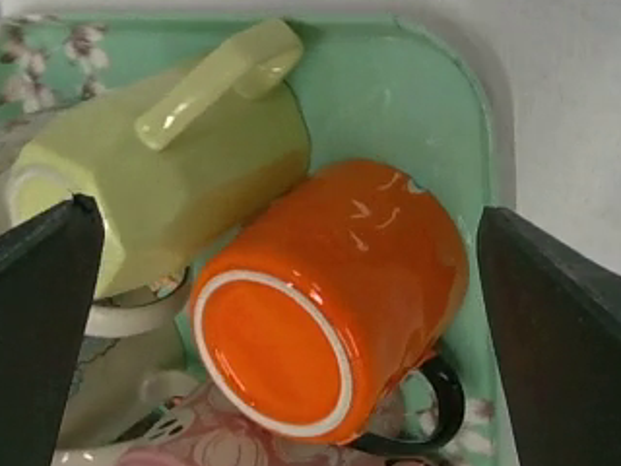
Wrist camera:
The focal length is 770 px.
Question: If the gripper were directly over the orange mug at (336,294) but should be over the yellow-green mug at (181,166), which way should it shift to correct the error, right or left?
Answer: left

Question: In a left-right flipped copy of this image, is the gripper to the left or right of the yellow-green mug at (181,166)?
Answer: left

